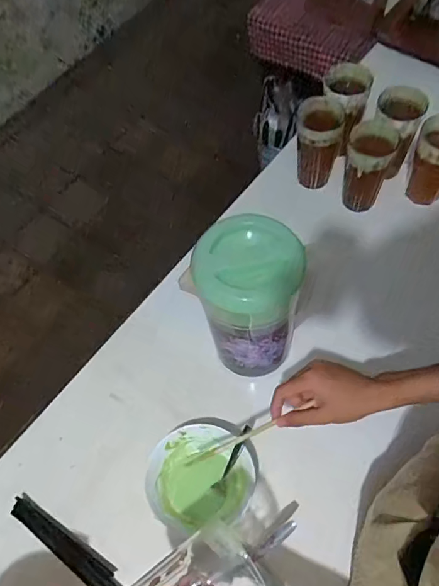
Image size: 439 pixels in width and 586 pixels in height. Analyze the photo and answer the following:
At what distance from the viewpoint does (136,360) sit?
0.687 m

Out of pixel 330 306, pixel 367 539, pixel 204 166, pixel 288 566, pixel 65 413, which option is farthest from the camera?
pixel 204 166

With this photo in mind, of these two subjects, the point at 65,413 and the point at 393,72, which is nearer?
the point at 65,413

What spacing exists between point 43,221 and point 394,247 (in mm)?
1535

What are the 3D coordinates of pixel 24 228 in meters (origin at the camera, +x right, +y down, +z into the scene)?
(-0.792, -0.233, 1.958)

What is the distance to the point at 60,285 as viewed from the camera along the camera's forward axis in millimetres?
1919

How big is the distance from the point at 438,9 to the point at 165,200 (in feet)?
3.817

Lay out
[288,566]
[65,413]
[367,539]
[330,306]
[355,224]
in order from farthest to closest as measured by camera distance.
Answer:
[330,306], [355,224], [65,413], [288,566], [367,539]

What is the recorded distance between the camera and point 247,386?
2.267 ft

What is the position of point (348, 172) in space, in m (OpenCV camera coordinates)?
(0.215, -0.186, 0.771)

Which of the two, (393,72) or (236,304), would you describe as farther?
(393,72)

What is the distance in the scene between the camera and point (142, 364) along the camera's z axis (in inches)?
27.09

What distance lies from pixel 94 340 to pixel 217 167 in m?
0.878

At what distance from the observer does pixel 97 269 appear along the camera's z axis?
2019 mm

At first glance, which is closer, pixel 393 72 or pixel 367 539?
pixel 367 539

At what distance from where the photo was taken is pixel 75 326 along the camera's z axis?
76.85 inches

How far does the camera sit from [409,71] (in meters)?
1.018

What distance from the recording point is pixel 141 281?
6.710ft

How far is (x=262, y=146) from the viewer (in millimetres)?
1700

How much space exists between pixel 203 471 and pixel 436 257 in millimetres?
615

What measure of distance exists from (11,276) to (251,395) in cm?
143.4

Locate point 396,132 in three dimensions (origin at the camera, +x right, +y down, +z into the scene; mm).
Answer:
(282, -240, 745)

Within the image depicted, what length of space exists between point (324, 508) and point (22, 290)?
1.597m
